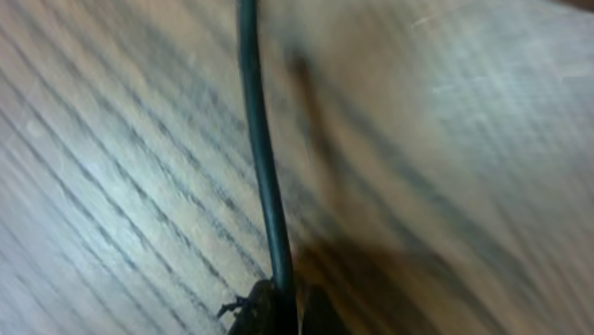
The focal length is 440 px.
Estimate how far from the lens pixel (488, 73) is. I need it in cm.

It's about 9.1 centimetres away.

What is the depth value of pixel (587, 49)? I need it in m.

I'd say 0.088 metres.

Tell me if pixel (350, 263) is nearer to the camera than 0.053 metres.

no

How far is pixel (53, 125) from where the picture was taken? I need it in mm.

Approximately 105 millimetres.

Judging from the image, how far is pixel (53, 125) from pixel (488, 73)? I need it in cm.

Around 10.1 centimetres, point to point.

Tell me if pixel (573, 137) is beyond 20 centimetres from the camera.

no

